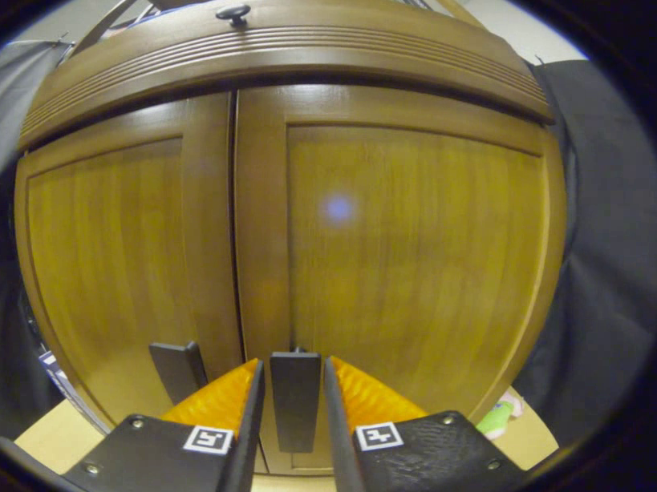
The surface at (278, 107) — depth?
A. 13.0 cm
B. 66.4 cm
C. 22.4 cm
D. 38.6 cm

A.

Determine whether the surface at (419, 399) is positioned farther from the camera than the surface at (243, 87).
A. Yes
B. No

A.

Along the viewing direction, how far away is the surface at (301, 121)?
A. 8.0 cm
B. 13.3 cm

B.

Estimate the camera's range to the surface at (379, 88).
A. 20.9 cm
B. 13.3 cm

B.

